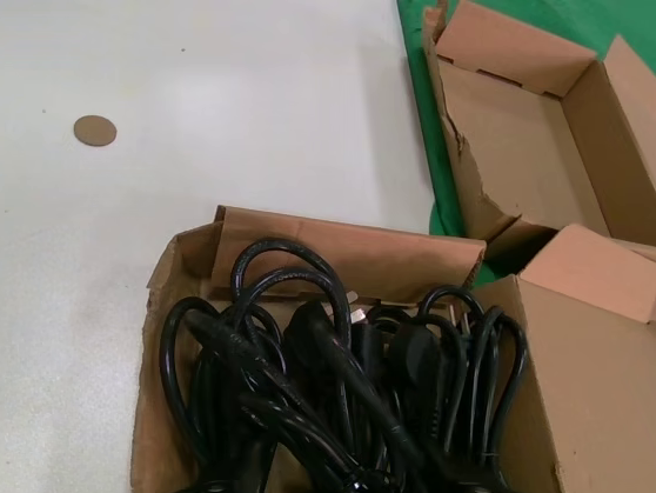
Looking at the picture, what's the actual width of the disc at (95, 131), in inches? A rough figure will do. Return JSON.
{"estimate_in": 1}
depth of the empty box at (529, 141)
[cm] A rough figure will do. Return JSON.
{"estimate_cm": 45}
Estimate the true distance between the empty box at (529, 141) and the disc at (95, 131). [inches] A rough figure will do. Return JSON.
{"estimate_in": 15}
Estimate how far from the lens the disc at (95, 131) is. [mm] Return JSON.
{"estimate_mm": 302}
